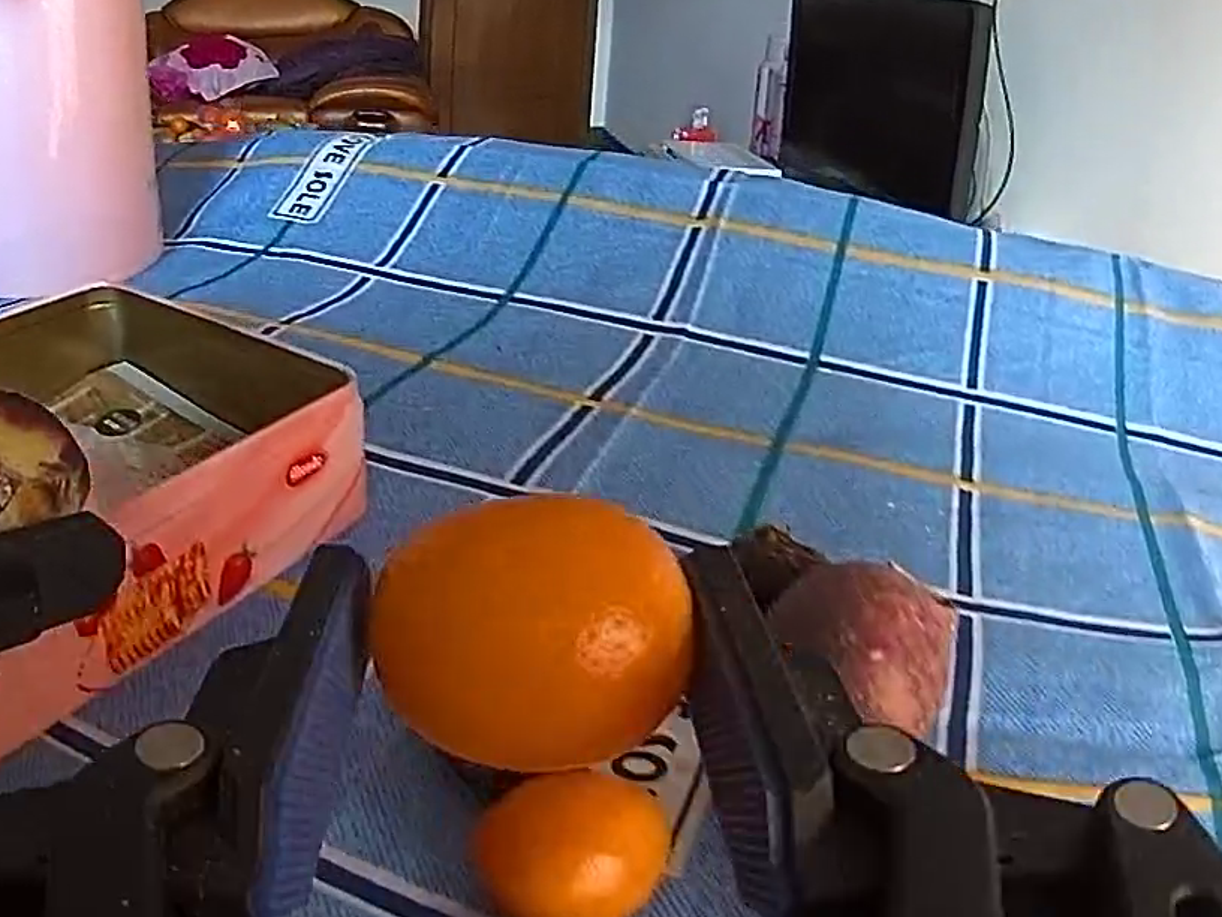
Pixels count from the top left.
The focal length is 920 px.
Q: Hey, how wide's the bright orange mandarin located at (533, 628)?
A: 0.04 m
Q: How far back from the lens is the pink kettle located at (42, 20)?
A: 0.41 m
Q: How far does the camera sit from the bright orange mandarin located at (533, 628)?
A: 0.10 m
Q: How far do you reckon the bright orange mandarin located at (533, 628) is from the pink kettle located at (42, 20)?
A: 0.45 m
